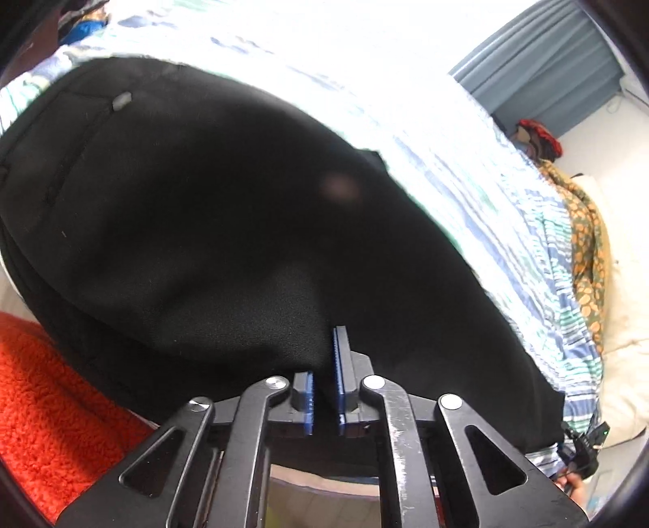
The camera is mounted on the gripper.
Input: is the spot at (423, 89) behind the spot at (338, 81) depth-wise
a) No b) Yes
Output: b
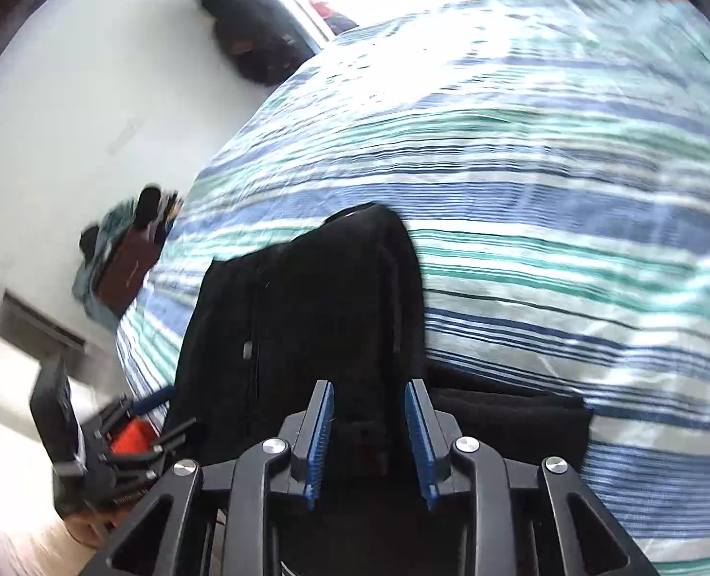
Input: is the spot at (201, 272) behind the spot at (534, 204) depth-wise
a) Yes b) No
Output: a
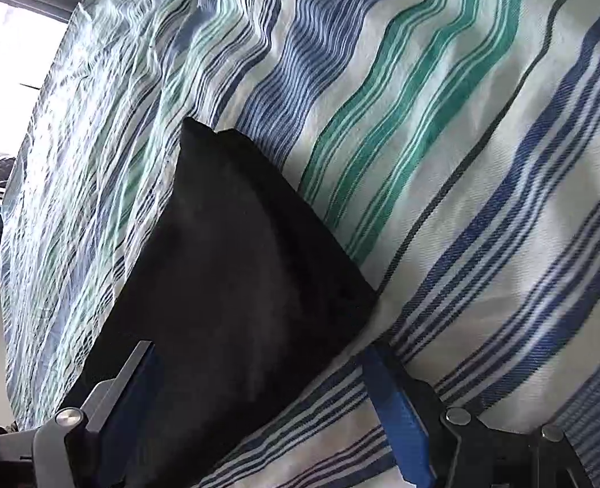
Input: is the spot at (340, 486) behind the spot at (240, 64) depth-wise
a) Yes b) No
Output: b
